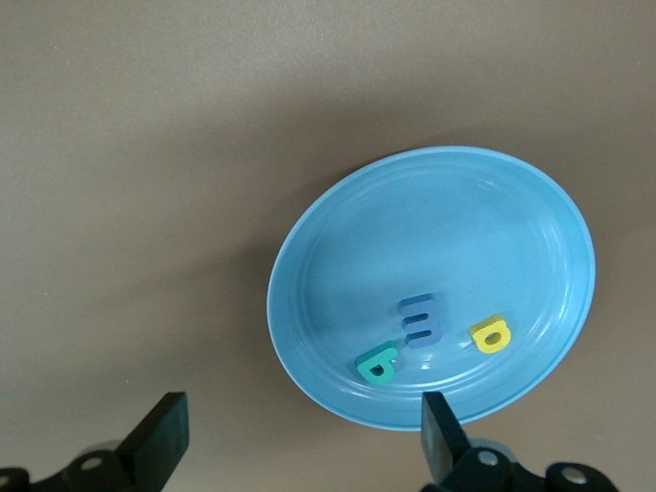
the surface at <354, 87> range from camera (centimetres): 20.9
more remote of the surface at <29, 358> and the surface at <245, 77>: surface at <29, 358>
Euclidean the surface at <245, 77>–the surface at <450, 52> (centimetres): 10.7
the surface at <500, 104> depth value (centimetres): 21.7
